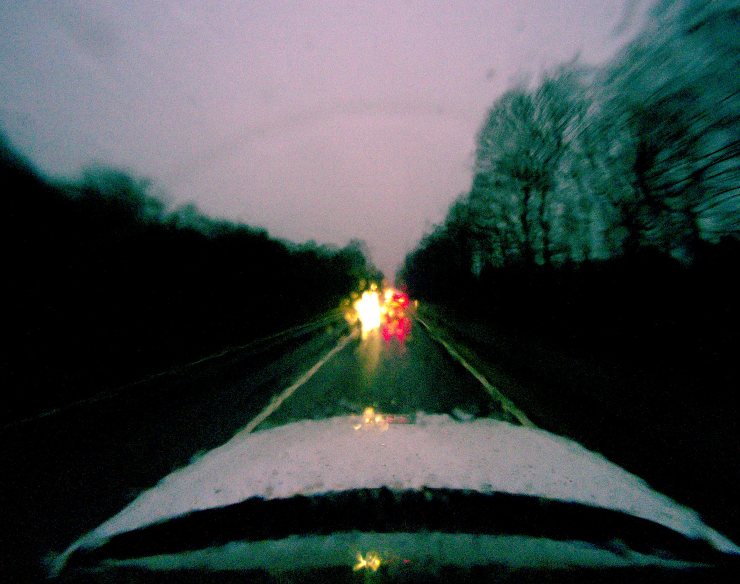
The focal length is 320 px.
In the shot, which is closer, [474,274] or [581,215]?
[581,215]

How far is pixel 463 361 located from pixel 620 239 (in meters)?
12.0

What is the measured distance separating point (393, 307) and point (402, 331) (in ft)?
6.37

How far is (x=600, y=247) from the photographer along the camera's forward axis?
13.9 metres

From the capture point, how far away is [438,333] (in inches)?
504

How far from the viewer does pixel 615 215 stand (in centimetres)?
1224

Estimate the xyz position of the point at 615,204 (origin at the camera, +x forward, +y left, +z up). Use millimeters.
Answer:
(12187, -9806, 3398)

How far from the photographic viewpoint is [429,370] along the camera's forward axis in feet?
20.6

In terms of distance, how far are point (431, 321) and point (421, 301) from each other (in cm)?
1616

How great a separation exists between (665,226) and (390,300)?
1669cm

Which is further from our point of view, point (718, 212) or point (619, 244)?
point (619, 244)

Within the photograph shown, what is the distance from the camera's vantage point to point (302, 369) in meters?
6.69

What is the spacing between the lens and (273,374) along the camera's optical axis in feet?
21.7

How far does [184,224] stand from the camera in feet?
97.1

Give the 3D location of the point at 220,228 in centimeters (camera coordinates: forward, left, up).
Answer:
(3046, 1362, 572)

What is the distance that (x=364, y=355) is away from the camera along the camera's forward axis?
25.8ft

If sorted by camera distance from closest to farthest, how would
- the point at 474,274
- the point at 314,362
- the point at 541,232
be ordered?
the point at 314,362 → the point at 541,232 → the point at 474,274

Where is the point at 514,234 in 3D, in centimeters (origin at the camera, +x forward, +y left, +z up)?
(2299, -1070, 416)

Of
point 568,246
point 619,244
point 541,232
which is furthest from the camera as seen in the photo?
point 541,232

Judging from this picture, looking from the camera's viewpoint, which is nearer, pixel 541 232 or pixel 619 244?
pixel 619 244

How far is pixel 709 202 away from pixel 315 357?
43.5 ft

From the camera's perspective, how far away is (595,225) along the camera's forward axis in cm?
1684

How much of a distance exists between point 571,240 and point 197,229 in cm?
3138
